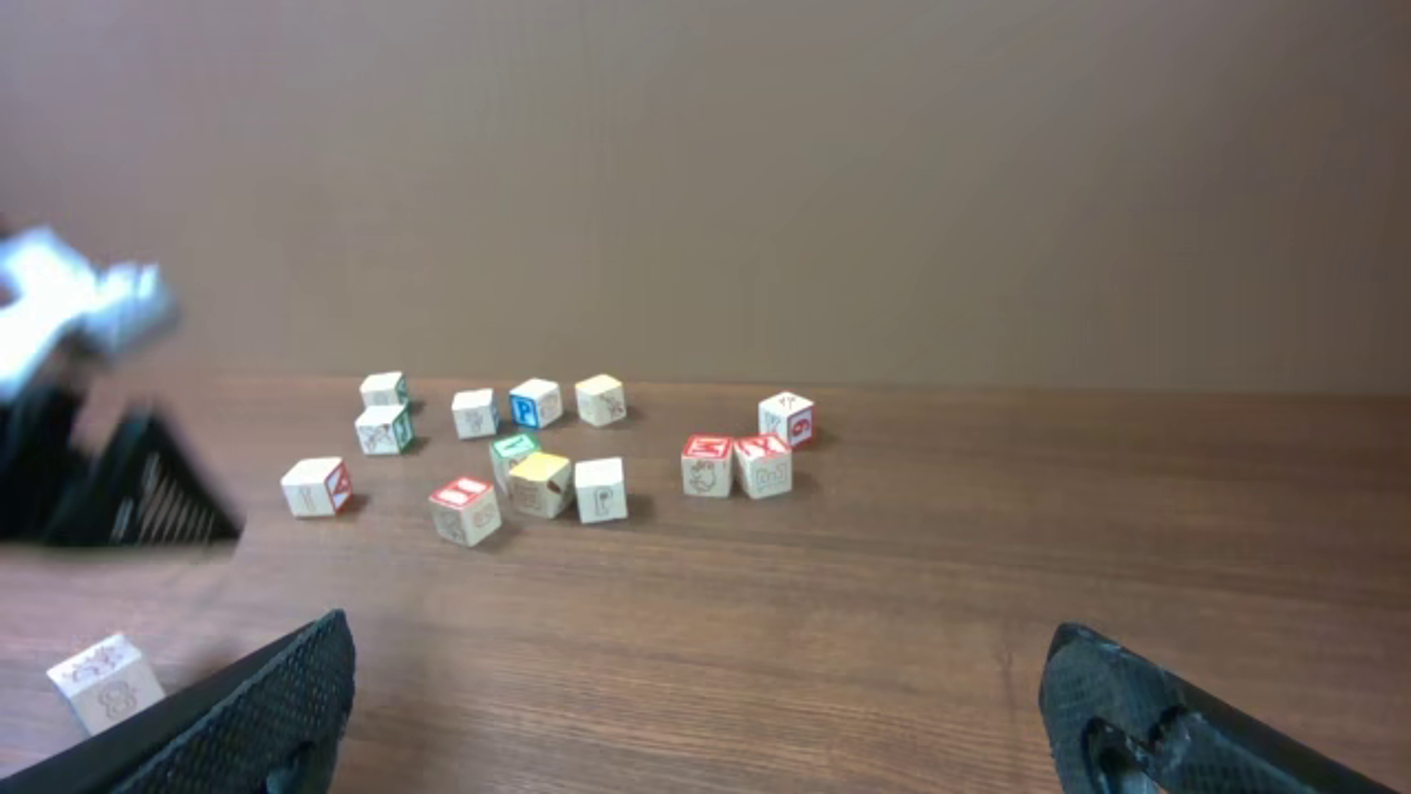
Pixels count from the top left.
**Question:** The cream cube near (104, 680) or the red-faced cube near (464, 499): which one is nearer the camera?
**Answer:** The cream cube.

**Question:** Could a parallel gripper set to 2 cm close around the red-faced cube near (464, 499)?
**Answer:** No

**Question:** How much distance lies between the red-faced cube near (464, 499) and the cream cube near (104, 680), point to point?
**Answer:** Close to 185 mm.

